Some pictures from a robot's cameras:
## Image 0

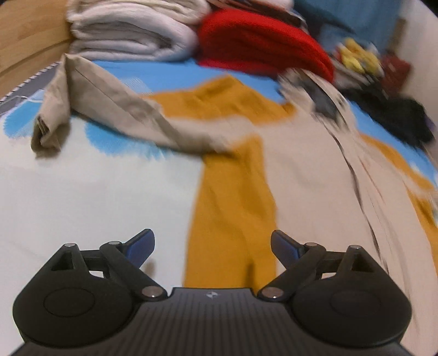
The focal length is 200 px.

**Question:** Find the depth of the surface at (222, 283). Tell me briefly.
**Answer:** Around 7.1 inches.

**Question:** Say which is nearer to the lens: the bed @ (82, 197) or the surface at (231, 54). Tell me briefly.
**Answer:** The bed @ (82, 197) is closer.

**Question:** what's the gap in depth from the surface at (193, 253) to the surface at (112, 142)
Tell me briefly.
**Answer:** The surface at (112, 142) sits 3.9 inches further back.

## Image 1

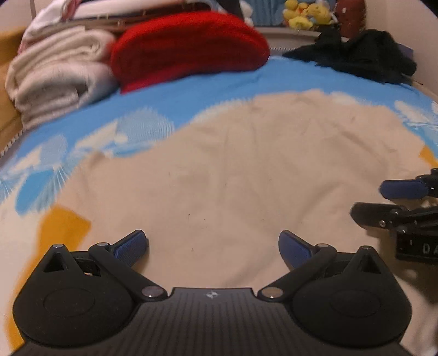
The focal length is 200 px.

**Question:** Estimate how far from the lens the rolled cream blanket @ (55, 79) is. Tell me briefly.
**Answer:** About 20.5 inches.

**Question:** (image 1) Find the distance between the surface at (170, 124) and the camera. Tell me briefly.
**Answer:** 15.8 inches.

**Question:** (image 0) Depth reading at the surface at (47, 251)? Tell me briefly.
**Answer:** Looks like 6.4 inches.

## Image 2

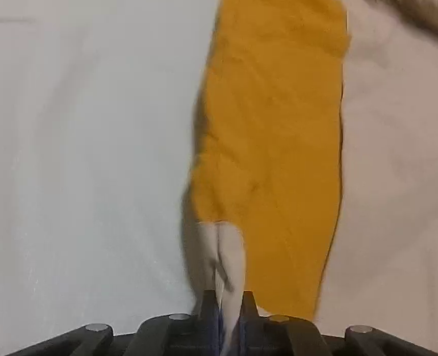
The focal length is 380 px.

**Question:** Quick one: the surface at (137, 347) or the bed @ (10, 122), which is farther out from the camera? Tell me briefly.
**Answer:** The bed @ (10, 122) lies farther out.

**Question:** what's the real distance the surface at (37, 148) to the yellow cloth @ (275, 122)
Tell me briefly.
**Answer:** Estimated: 5.7 inches.

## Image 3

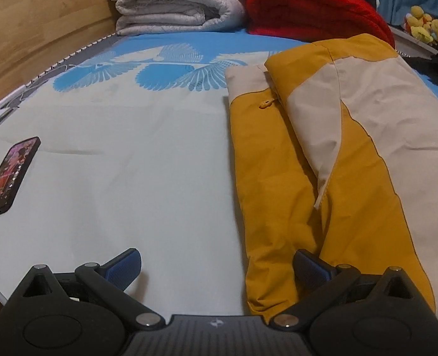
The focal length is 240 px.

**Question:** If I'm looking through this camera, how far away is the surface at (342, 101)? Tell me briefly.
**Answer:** Approximately 7.3 inches.

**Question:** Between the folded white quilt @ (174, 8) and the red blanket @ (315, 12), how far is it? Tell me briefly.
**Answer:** The distance is about 20.4 inches.

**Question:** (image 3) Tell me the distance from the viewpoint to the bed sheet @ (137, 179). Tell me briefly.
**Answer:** The bed sheet @ (137, 179) sits about 9.8 inches away.

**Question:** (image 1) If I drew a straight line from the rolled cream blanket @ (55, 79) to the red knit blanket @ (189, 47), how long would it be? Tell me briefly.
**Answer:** That's roughly 20.9 inches.

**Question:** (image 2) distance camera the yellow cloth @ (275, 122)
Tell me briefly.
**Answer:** About 9.1 inches from the camera.

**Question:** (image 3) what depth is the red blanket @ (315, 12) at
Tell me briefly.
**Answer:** I'd estimate 23.9 inches.

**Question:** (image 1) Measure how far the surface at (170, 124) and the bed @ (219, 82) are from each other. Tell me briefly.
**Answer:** approx 10.9 inches

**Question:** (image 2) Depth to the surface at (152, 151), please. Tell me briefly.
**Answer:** Depth: 8.8 inches.

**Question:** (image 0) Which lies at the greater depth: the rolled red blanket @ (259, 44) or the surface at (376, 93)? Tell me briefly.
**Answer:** the surface at (376, 93)

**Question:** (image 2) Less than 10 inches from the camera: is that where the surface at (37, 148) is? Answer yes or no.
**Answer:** yes

